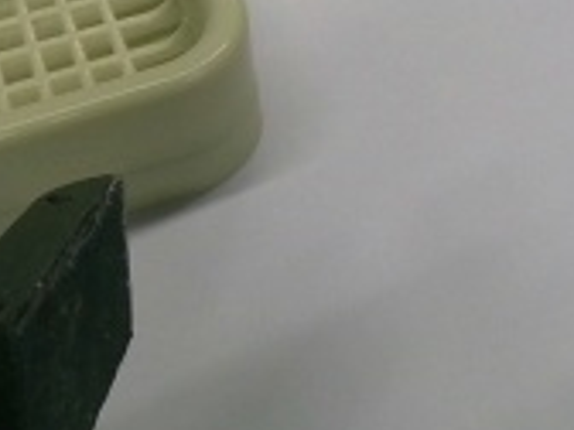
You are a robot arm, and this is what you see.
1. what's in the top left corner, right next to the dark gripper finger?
A pale yellow-green item with a grid top.
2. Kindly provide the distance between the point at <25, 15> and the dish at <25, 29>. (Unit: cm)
My estimate is 0.5 centimetres.
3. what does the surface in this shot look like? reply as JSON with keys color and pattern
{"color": "light grey", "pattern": "plain"}
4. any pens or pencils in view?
No, none in view.
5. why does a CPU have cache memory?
It keeps frequently used data close to the cores so the CPU waits less on slower main memory.
